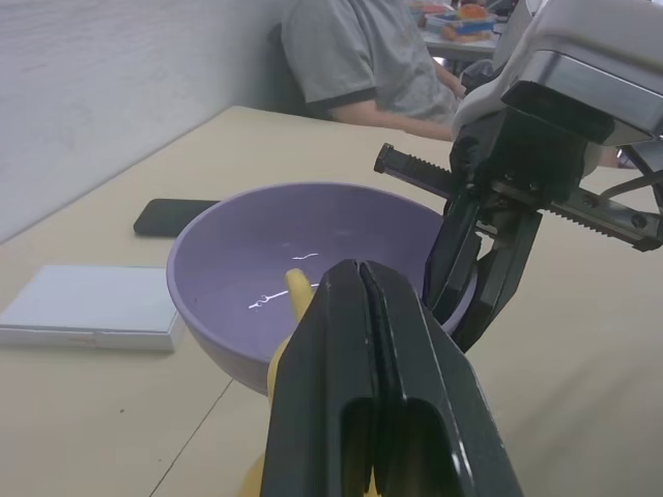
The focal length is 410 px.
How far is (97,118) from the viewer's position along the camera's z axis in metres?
0.569

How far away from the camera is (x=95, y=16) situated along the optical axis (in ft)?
1.745

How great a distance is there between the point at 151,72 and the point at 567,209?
0.662 m

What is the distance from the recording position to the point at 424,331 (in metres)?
0.067

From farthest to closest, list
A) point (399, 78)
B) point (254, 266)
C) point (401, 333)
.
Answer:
point (399, 78)
point (254, 266)
point (401, 333)

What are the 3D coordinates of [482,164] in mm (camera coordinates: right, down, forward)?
(61, -35, 165)

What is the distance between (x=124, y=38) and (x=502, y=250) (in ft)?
2.070

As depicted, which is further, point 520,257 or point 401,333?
point 520,257

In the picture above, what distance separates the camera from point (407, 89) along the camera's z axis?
0.861 meters

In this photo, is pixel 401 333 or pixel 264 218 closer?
pixel 401 333

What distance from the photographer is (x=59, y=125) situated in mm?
524

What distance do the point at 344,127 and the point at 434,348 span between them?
803 mm

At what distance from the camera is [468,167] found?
0.572 ft

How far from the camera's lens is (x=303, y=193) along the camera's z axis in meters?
0.227

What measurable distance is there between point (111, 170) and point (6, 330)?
1.058ft

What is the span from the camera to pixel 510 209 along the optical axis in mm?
169

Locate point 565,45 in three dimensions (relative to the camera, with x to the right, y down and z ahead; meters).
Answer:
(0.064, -0.056, 0.109)
